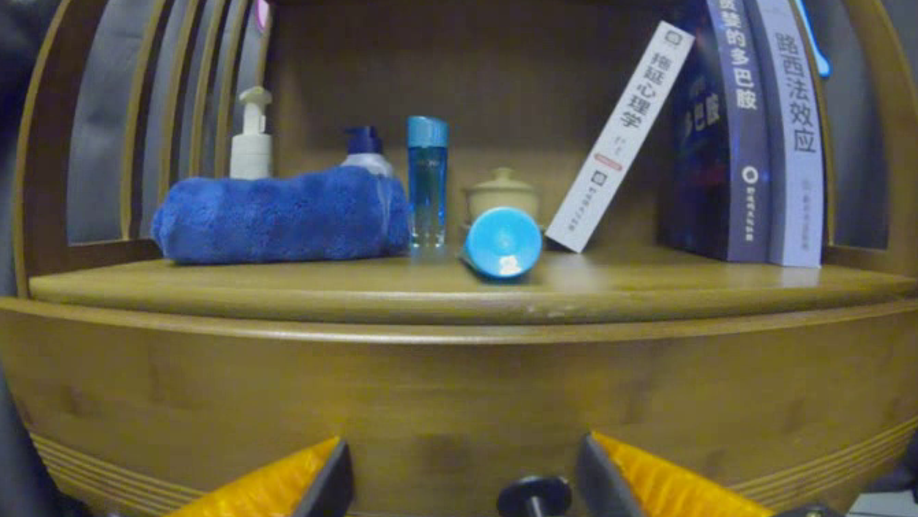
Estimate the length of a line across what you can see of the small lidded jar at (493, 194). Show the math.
Physical size ≈ 6.5 cm
Edges: (465, 196), (536, 192)
Size in pixels = √((536 − 465)² + (196 − 192)²) = 71 px
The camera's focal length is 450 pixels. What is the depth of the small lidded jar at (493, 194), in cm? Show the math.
Depth = focal length × physical size / size in pixels = 450 × 6.5 / 71 = 41.2 cm
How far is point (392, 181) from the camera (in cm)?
30.8
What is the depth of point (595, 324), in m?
0.156
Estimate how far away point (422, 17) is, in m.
0.460
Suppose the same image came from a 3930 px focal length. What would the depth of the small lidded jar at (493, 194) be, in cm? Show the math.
Depth = focal length × physical size / size in pixels = 3930 × 6.5 / 71 = 359.8 cm
